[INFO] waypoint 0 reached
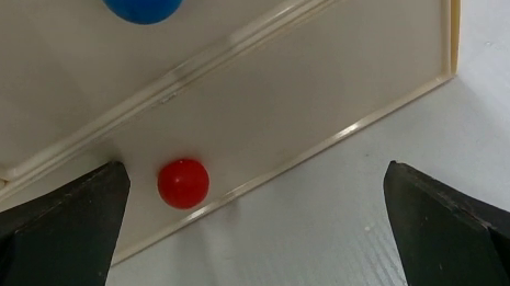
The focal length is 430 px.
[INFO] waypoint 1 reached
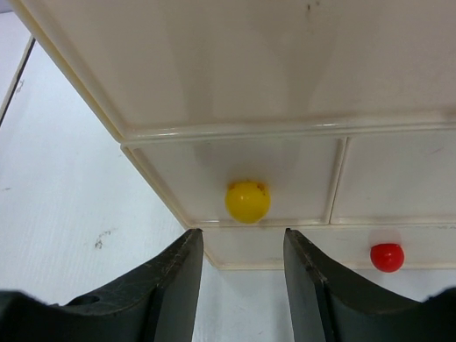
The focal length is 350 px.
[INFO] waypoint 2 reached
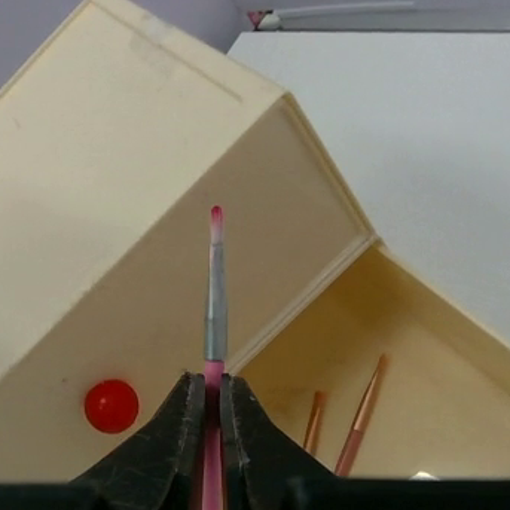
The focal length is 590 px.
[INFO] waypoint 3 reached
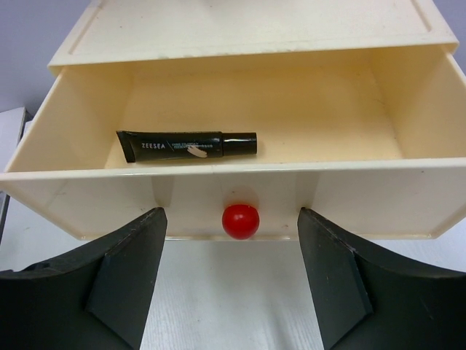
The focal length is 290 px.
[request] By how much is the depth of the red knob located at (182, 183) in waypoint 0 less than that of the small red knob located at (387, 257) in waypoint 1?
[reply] 4.9 cm
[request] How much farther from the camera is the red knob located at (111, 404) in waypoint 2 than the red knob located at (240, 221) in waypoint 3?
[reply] 6.4 cm
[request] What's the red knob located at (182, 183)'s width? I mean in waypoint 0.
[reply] 1.9 cm
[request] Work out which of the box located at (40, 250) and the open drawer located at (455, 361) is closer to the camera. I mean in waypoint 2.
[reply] The box
